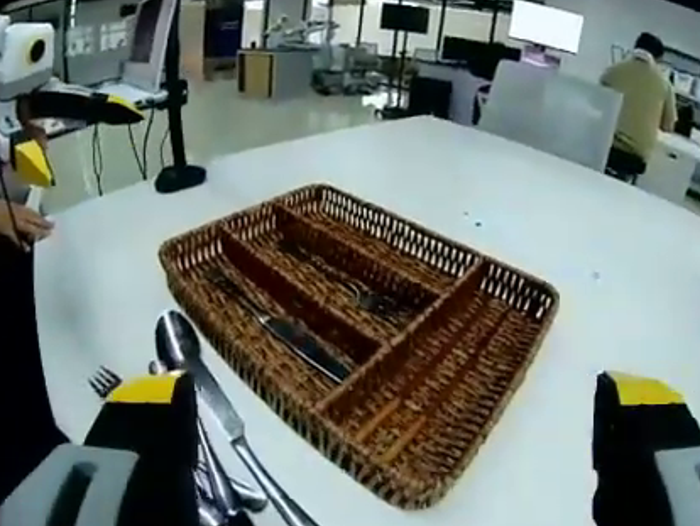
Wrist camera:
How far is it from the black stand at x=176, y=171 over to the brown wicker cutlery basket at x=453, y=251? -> 49.6cm
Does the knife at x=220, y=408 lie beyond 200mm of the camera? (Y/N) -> Y
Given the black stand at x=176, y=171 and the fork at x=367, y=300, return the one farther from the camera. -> the black stand
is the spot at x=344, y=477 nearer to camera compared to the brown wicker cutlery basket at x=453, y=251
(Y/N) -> Y
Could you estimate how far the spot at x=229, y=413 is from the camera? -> 25.8cm
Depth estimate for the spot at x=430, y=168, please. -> 71.1cm
